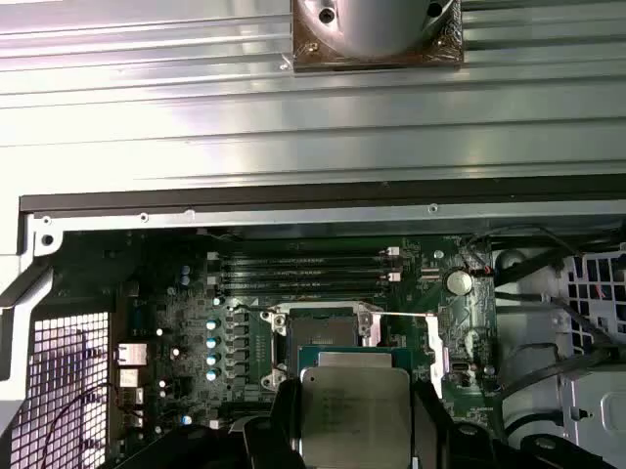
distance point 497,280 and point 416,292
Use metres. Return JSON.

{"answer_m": 0.073}

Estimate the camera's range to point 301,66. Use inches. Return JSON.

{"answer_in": 14.3}

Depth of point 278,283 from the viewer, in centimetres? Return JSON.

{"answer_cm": 32.7}

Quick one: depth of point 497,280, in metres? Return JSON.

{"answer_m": 0.328}

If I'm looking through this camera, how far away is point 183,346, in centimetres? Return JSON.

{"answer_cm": 32.8}

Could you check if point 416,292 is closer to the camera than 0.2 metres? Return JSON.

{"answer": false}

